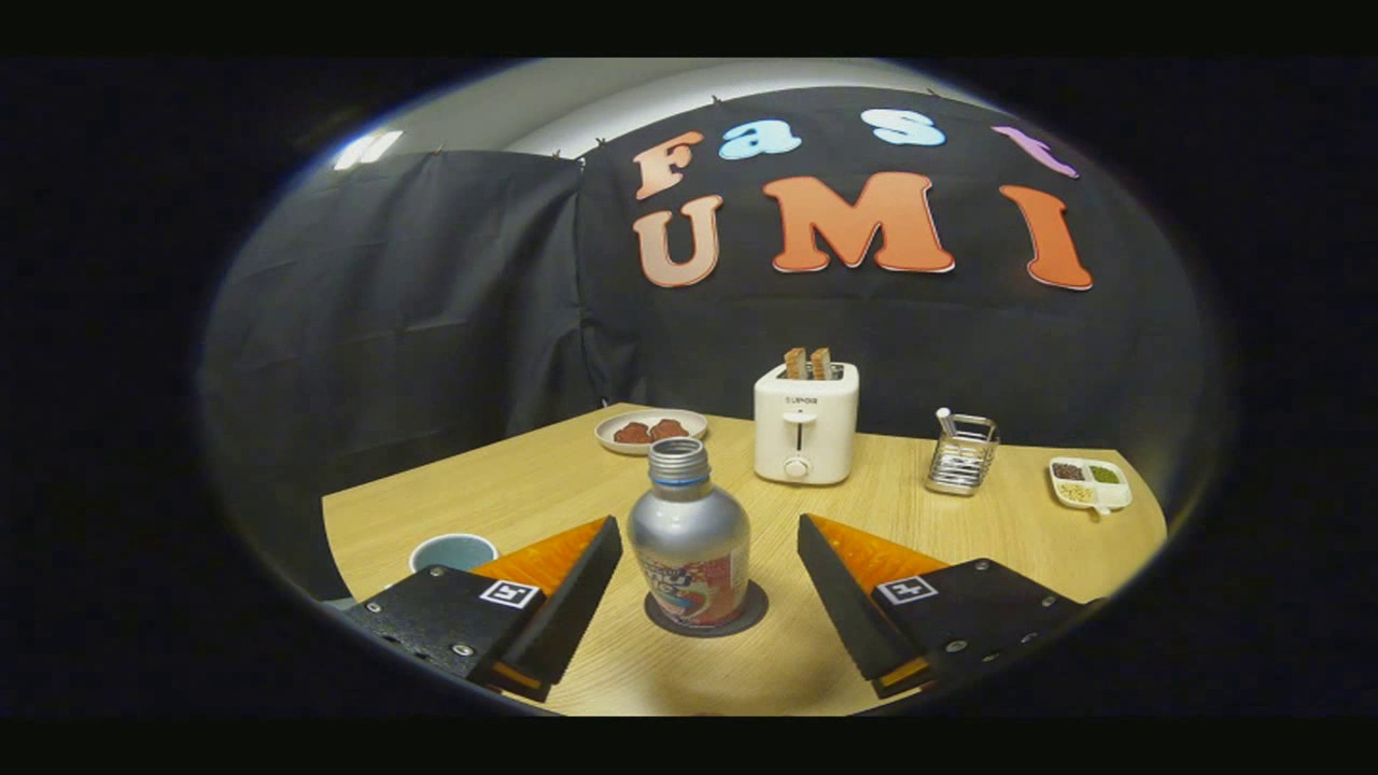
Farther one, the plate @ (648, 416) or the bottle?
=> The plate
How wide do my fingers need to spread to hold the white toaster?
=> 117 mm
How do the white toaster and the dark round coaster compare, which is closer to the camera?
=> The dark round coaster
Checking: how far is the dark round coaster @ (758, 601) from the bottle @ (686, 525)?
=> 132 mm
